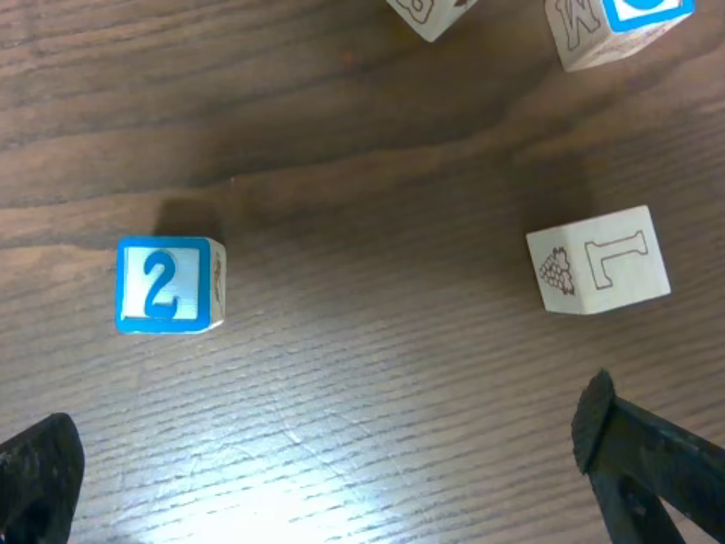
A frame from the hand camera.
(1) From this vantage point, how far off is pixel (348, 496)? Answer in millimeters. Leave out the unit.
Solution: 184
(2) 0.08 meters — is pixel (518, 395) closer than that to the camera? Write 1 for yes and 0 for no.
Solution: 0
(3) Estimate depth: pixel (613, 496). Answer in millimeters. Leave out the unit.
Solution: 89
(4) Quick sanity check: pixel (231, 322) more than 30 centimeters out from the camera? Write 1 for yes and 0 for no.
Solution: 0
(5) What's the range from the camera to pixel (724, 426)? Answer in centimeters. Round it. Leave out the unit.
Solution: 20
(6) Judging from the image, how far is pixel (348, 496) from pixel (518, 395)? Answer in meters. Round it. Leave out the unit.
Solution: 0.08
